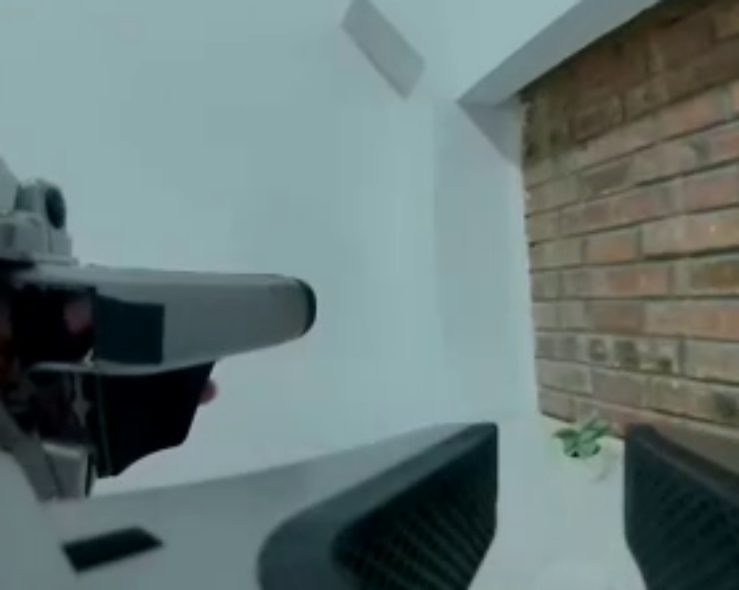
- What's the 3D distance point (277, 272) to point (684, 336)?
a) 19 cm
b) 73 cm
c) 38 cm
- b
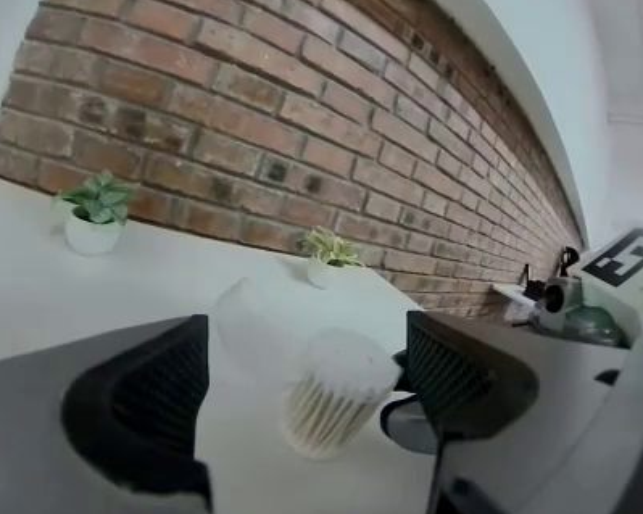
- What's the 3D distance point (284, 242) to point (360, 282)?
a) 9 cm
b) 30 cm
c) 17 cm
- c
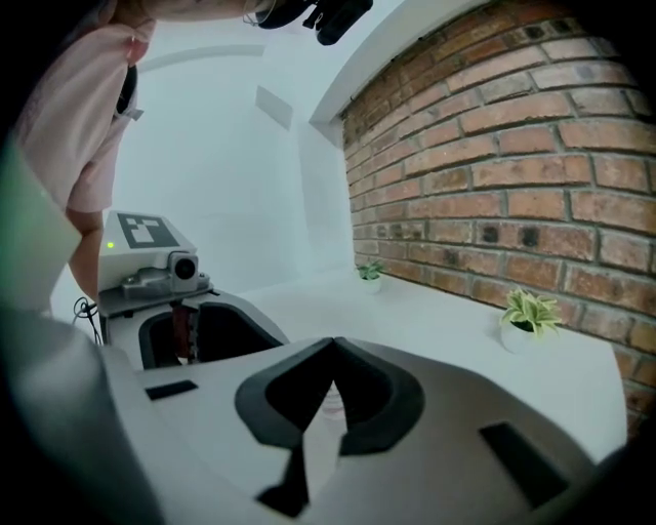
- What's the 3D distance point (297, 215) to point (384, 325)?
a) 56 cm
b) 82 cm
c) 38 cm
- a
